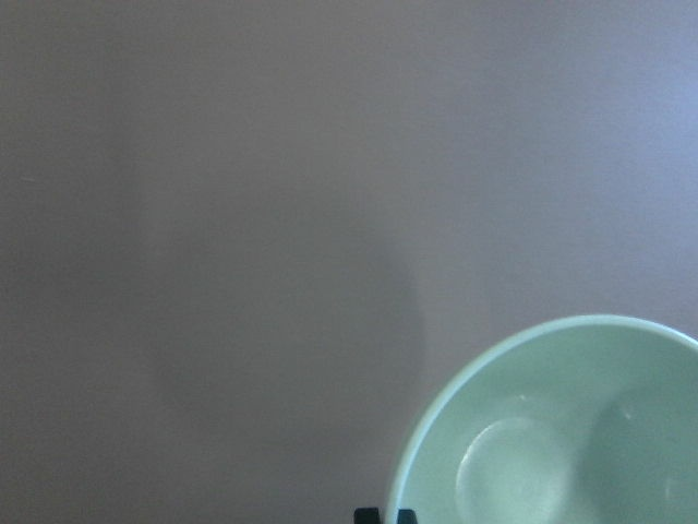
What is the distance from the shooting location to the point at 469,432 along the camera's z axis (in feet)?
0.65

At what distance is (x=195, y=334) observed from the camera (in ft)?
0.81

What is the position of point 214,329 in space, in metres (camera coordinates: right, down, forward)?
(-0.066, 0.031, 0.249)

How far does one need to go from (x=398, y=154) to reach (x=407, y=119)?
0.80 inches

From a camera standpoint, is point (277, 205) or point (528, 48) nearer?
point (277, 205)

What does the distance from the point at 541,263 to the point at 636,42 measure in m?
0.16

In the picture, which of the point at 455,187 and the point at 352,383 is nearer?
the point at 352,383

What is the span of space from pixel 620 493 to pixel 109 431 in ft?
0.72

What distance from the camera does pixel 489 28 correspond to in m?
0.29

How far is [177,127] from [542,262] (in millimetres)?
213

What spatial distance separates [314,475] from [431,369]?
3.22 inches

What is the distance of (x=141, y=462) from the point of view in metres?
0.24

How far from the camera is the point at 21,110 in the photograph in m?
0.24

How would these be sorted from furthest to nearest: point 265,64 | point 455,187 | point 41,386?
point 455,187, point 265,64, point 41,386

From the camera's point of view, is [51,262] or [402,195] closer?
[51,262]

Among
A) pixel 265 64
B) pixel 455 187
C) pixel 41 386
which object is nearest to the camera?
pixel 41 386

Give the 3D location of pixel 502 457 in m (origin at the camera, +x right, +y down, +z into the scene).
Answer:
(0.060, 0.075, 0.198)

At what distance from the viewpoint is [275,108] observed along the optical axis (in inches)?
10.35

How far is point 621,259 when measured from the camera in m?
0.31

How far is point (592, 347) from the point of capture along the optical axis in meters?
0.18

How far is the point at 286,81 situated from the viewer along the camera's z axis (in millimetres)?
265

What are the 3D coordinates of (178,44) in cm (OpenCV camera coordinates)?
(-8.6, -11.0, 25.4)

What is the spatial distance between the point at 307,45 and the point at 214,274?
0.427ft
